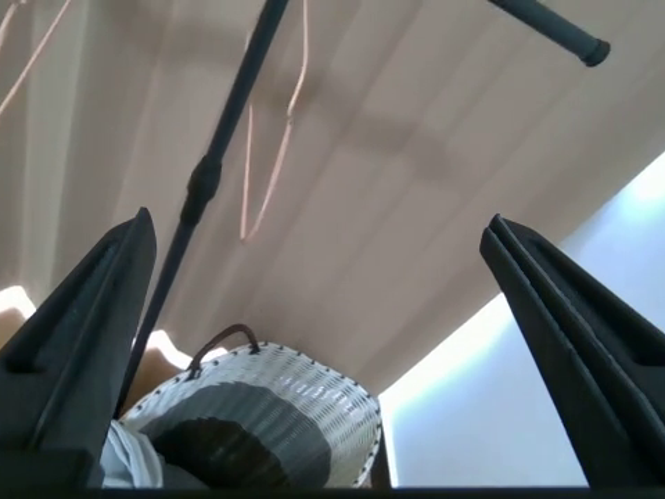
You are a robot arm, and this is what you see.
### Am I right that pixel 615,175 is closer to the camera than pixel 81,86, or not? (yes/no)
no

### please estimate depth for pixel 298,246
1.04 metres

### Distance from camera: which is greater, pixel 266,140 or pixel 155,374?
pixel 155,374

### Compute the depth of pixel 456,124 in camera coordinates.
0.85 metres

### Depth estimate for pixel 607,178, please.
0.93 metres

### Estimate how far pixel 615,175 lies from pixel 155,374 in the physical scene.
1.15 metres

